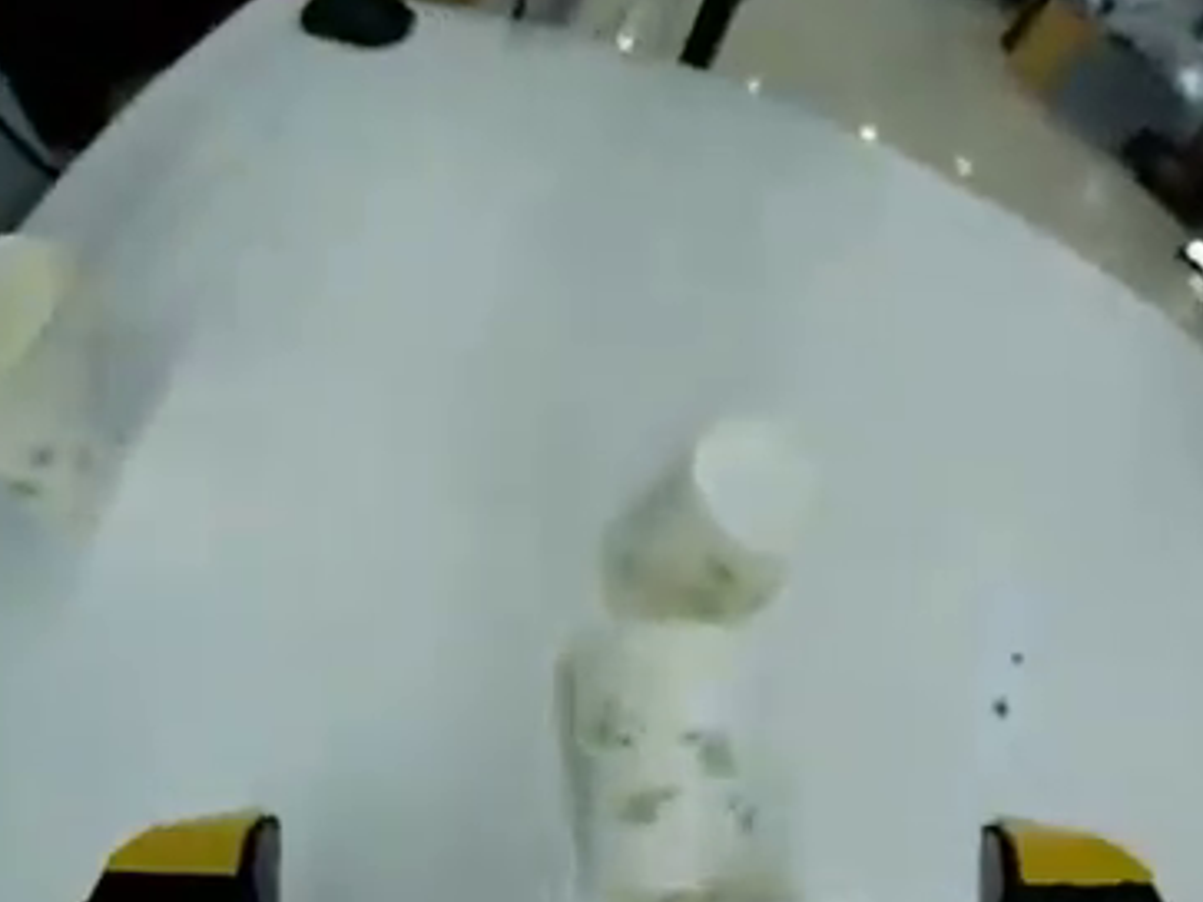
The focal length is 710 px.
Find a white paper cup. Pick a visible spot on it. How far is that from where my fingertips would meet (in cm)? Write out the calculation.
Where the fingertips would meet: pixel (681, 806), depth ≈ 12.8 cm
White paper cup: pixel (700, 548), depth ≈ 21.5 cm
Forward = object depth - fingertip depth = 21.5 - 12.8 = 8.7 cm
Right of the fingertips ≈ 1.2 cm
Down from the fingertips ≈ -4.6 cm
Total distance = √(forward² + right² + down²) = √(8.7² + 1.2² + (-4.6)²) = 9.9 cm
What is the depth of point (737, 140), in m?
0.47
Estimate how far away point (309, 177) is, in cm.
33.2
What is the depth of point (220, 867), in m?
0.08
